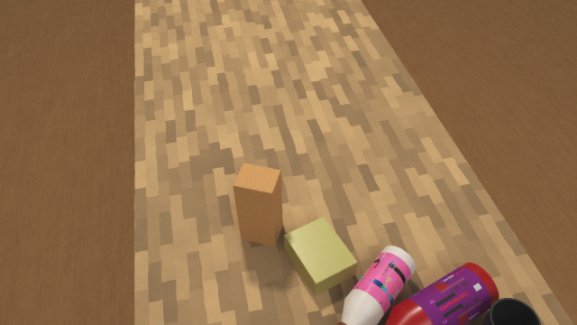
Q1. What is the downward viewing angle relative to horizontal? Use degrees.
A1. about 47°

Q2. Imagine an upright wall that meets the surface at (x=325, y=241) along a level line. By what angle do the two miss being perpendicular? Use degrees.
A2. about 0°

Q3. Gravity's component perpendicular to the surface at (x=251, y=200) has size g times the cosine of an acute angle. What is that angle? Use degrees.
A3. about 90°

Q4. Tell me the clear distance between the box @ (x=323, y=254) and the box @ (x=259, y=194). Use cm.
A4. about 1.5 centimeters

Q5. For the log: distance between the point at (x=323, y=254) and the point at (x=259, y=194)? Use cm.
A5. about 14.1 centimeters

